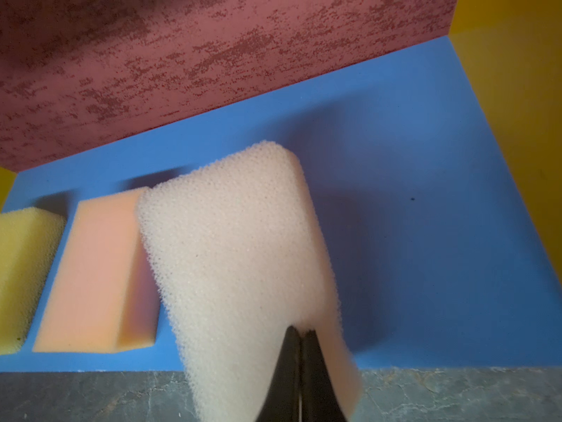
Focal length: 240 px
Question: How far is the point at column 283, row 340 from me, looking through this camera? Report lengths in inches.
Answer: Around 3.4 in

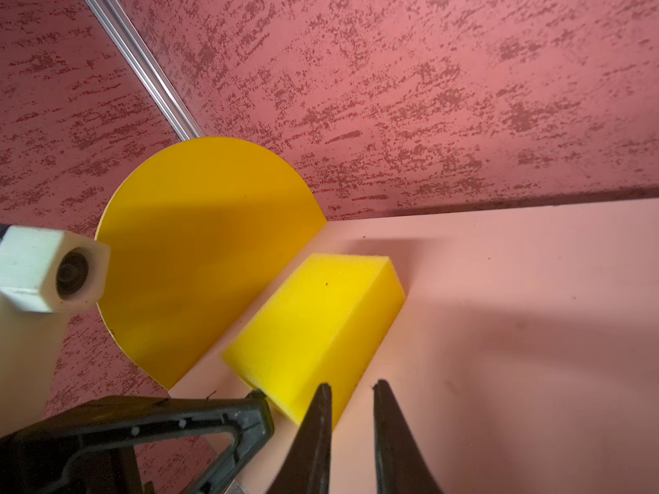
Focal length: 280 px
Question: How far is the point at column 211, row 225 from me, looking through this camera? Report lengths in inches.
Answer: Around 9.2 in

